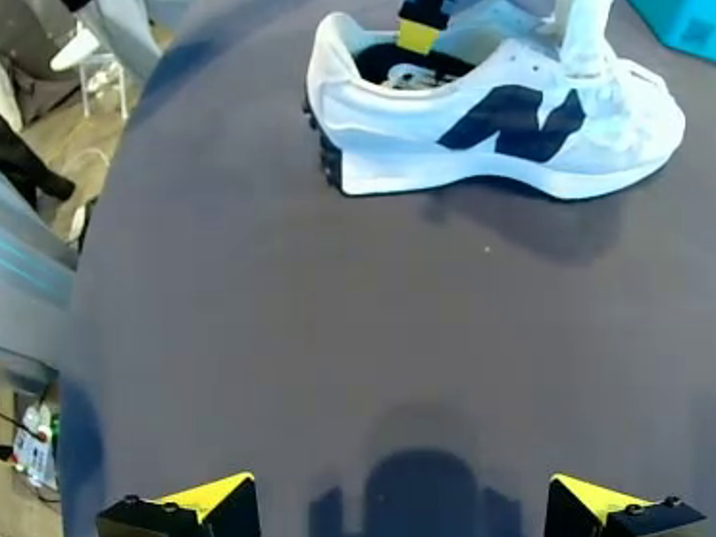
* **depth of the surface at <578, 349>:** 23 cm.
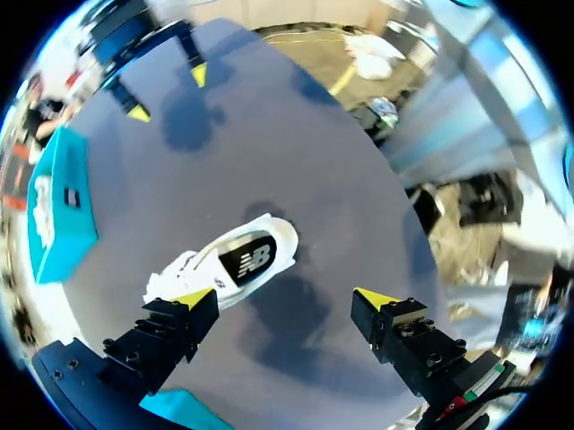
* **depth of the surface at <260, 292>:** 30 cm.
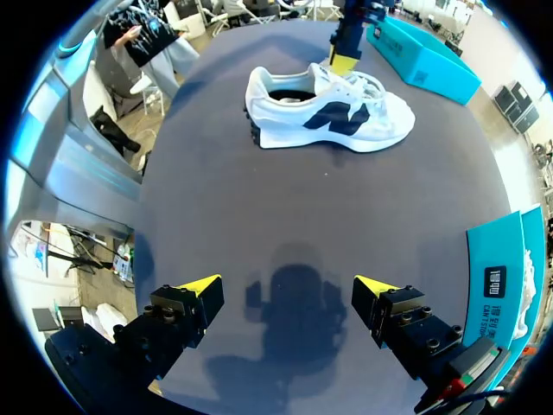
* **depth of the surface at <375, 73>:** 34 cm.
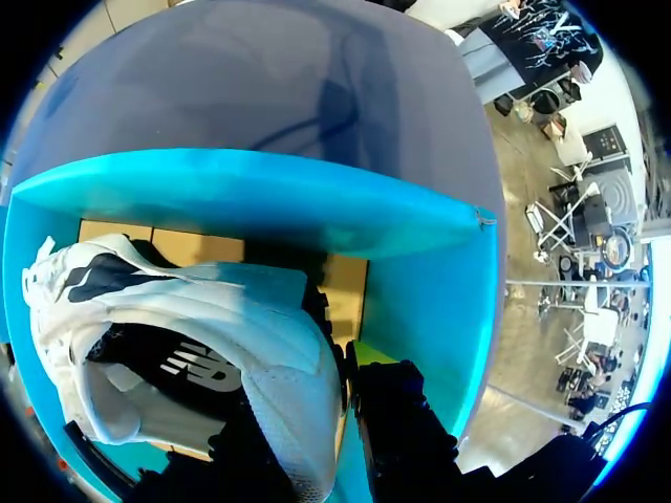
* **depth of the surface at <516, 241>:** 132 cm.
